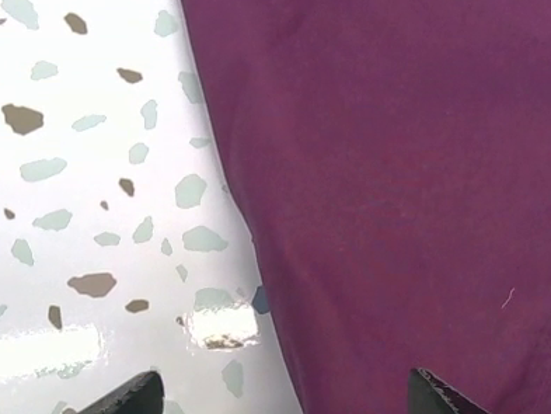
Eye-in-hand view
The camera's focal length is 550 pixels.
**Question:** State the lateral offset of the purple cloth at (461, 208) with respect to the gripper tips. (in centimetres) Positive means left.
**Answer:** -7.5

**Question:** how far do the fingers have to go forward to get to the purple cloth
(in centimetres)
**Answer:** 11.0

